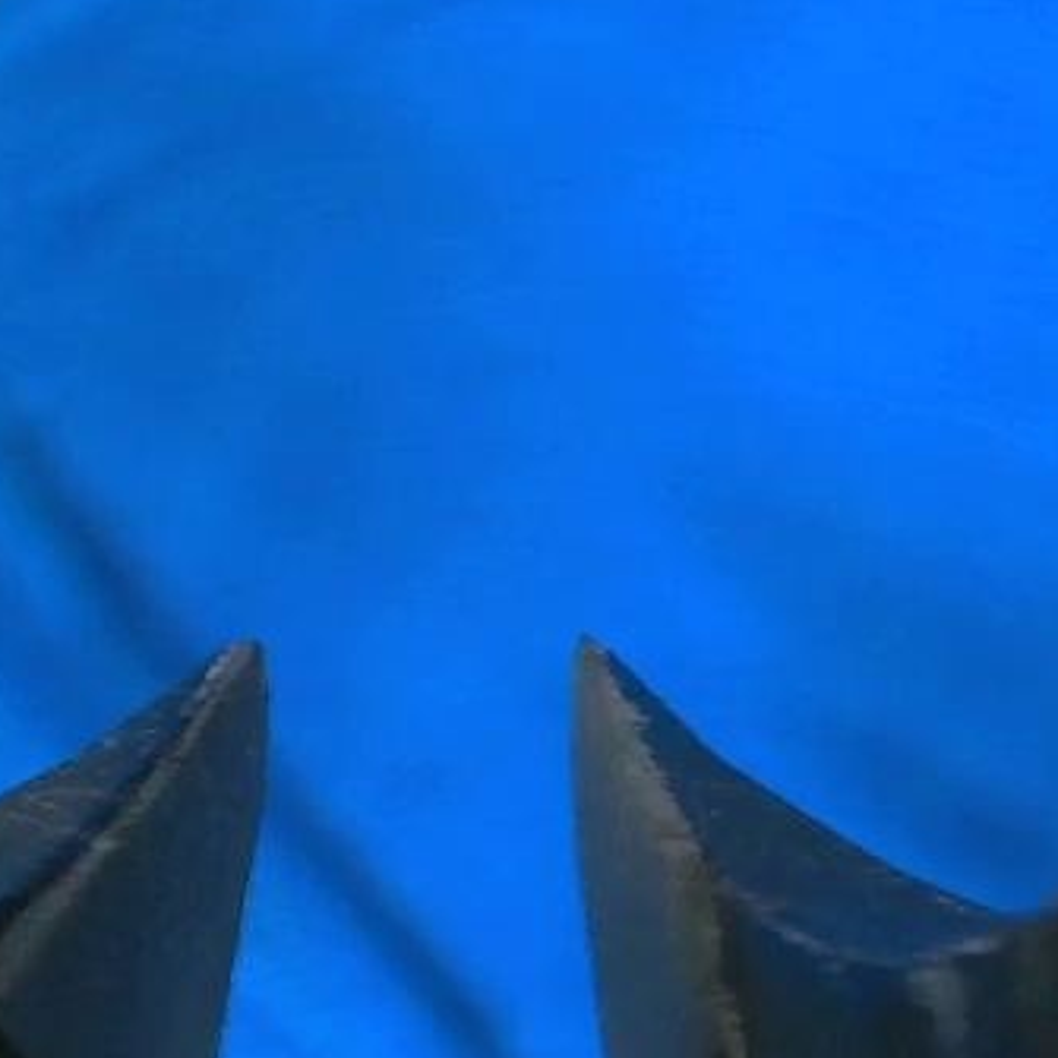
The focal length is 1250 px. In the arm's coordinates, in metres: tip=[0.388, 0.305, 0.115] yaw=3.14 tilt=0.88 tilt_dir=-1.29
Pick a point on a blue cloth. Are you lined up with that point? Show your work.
Blue cloth: pixel (800, 235)
Where the gripper would land, going straight down: (591, 597)
Error right in the picture ~ 0.039 m
Error up in the picture ~ 0.067 m
Picture right, in the arm's axes = (cos(yaw), sin(yaw)) = (cos(3.14), sin(3.14)) = (-1.000, 0.002)
Picture up, in the arm's axes = (-sin(yaw), cos(yaw)) = (-0.002, -1.000)
Move = error right * picture right + error up * picture up = 0.039 * (-1.000, 0.002) + 0.067 * (-0.002, -1.000) = (-0.039, -0.067) m
Target = tip + move = (0.388, 0.305) + (-0.039, -0.067) = (0.349, 0.238) m
Length of the move = sqrt((-0.039)**2 + (-0.067)**2) = 0.078 m
Lined up (within 0.02 m)? 0.078 >= 0.02, so no
